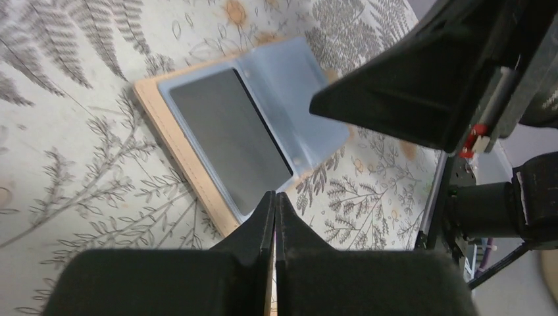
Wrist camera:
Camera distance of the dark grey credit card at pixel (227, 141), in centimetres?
About 17.5 cm from the camera.
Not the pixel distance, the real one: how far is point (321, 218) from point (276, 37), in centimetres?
Roughly 15.3 cm in a straight line.
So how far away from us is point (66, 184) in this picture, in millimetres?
It's roughly 127 mm from the lens.
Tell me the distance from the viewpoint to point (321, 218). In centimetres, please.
The camera is 22.2 cm from point (321, 218).
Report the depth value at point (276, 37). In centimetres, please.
The depth is 23.6 cm.
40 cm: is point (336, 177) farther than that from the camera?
no
